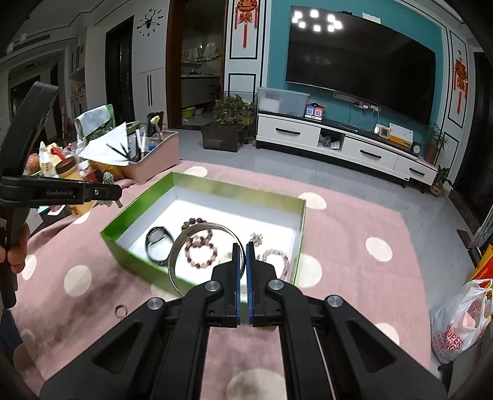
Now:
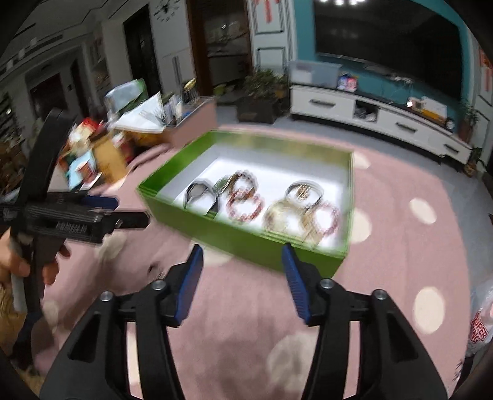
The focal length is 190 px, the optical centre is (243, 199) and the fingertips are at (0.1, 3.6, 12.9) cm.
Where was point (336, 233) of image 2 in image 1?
[286, 280]
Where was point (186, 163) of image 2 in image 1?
[147, 206]
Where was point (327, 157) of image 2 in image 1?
[282, 203]
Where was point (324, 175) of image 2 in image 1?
[278, 220]
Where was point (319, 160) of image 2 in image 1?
[274, 205]
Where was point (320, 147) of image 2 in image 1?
[275, 194]
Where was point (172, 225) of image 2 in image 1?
[132, 270]
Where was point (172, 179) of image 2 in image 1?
[133, 223]
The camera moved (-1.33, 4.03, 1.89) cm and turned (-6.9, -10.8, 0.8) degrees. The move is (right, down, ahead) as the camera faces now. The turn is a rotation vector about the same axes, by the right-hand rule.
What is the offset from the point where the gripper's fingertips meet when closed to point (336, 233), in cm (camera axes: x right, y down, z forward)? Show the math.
Match in image 1: (286, 280)
Lens distortion: too large to triangulate
Depth ≈ 23.9 cm
Right of the camera ≈ 12.8 cm
Down from the camera ≈ 4.7 cm
From the fingertips = (right, down, depth) - fingertips = (12.8, 4.7, 23.9) - (0.1, 3.6, 12.9) = (12.7, 1.1, 11.0) cm
Would closing now pinch that exact spot? no
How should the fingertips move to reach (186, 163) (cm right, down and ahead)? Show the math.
Match in image 1: (147, 206)
Lens distortion: too large to triangulate
Depth ≈ 33.6 cm
Right of the camera ≈ -10.7 cm
Down from the camera ≈ -6.8 cm
From the fingertips = (right, down, depth) - fingertips = (-10.7, -6.8, 33.6) - (0.1, 3.6, 12.9) = (-10.8, -10.4, 20.7) cm
Would closing now pinch that exact spot? no
